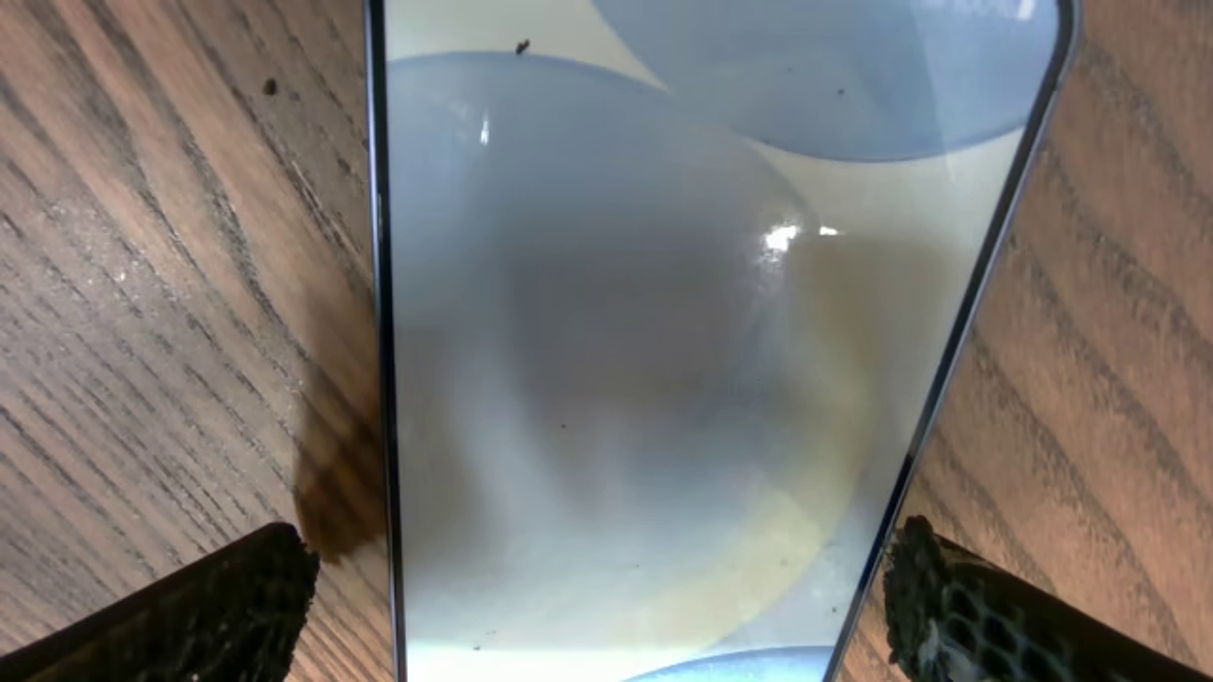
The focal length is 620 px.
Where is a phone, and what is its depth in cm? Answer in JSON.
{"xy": [696, 182], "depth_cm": 7.8}
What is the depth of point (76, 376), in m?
0.087
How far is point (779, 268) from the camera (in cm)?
8.3
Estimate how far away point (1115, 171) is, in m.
0.082
